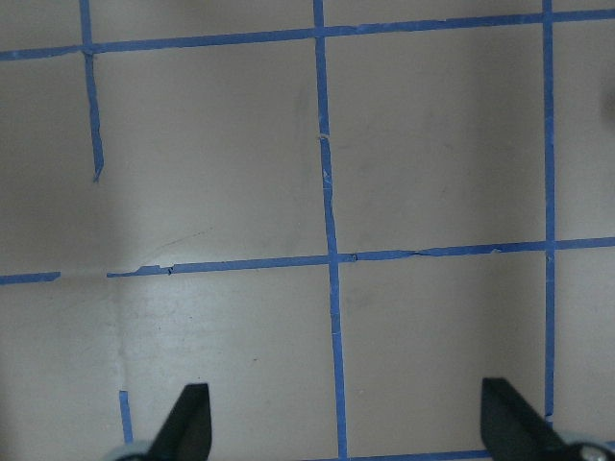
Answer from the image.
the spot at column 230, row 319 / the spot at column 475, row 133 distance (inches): 13.2
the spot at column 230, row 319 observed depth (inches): 19.7
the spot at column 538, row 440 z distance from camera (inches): 4.3
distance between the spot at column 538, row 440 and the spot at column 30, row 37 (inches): 22.1
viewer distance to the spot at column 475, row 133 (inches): 18.7
